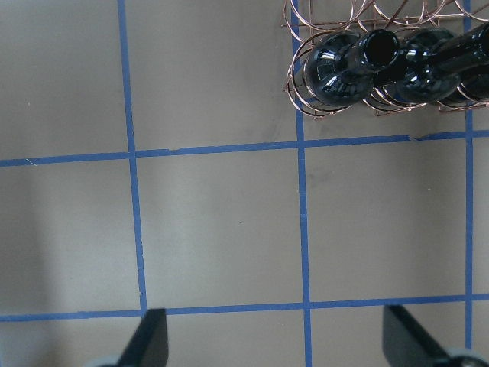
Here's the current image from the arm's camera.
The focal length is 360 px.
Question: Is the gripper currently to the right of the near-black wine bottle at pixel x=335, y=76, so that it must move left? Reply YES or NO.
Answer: NO

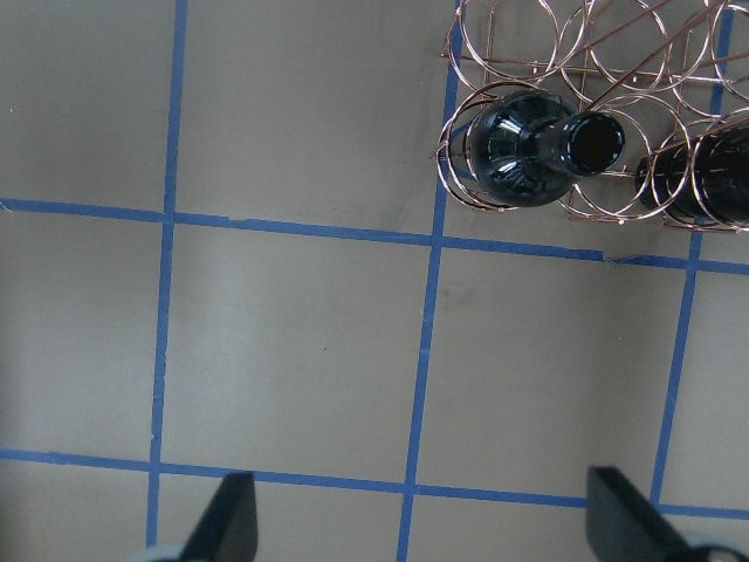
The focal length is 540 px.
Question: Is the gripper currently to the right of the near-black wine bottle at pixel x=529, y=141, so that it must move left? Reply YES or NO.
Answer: NO

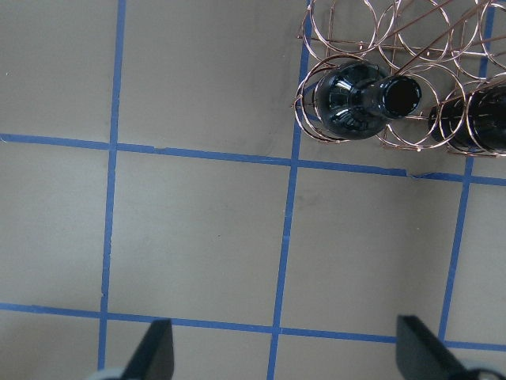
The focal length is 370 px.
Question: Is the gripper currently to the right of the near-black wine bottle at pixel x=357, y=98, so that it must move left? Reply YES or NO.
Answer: NO

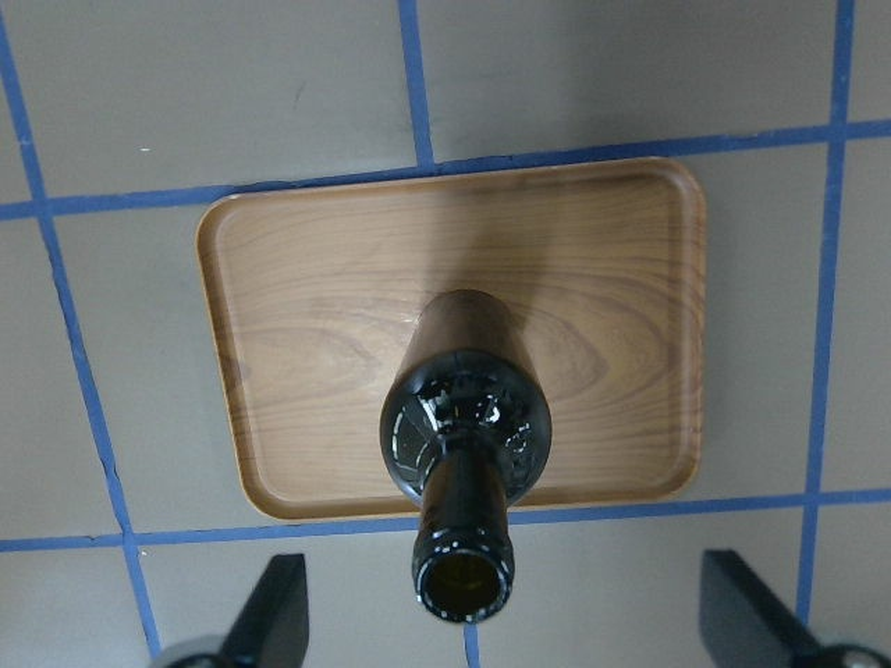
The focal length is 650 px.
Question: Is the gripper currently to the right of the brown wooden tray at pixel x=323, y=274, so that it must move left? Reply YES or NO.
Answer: YES

